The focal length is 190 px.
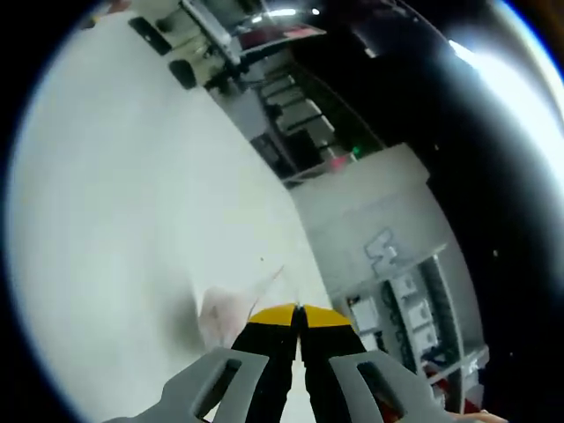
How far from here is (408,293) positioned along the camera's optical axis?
1.826 meters

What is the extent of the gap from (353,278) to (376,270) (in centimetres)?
36.7

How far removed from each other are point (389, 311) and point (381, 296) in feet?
0.892

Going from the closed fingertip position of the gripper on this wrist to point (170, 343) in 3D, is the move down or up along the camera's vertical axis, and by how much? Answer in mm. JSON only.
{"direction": "down", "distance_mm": 57}

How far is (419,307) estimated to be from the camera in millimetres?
1550

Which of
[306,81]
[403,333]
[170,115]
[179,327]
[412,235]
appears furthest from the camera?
[306,81]

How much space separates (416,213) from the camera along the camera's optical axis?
250.7 cm

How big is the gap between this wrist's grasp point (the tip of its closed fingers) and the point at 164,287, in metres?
0.139

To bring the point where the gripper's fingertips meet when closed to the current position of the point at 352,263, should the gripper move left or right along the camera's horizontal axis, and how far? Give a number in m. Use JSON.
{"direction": "right", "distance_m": 0.854}

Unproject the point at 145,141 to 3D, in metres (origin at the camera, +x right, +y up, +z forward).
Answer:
(-0.194, 0.103, 0.172)

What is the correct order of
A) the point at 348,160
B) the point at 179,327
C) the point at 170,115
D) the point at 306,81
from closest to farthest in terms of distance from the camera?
the point at 179,327 → the point at 170,115 → the point at 348,160 → the point at 306,81

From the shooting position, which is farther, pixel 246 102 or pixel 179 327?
pixel 246 102

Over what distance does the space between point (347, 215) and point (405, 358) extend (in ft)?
8.104

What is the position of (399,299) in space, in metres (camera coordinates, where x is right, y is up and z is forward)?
(1.192, -0.892, 1.735)

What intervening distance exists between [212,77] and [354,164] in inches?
108.15

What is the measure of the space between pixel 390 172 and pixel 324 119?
2.027m

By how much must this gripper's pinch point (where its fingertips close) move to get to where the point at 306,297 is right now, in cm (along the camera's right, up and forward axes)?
(2.7, -18.4, 41.7)

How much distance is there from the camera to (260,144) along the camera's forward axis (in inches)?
85.97

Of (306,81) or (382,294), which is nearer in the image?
(382,294)

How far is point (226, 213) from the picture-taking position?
32.3cm

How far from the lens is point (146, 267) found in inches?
5.20

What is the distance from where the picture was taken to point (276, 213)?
2.076 ft

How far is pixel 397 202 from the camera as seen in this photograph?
8.699 feet

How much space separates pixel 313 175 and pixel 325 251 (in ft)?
4.014

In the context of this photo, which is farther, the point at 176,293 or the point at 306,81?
the point at 306,81

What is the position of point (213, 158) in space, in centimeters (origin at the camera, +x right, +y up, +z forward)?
(-16.7, 12.9, 35.1)

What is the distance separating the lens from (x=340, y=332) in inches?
2.93
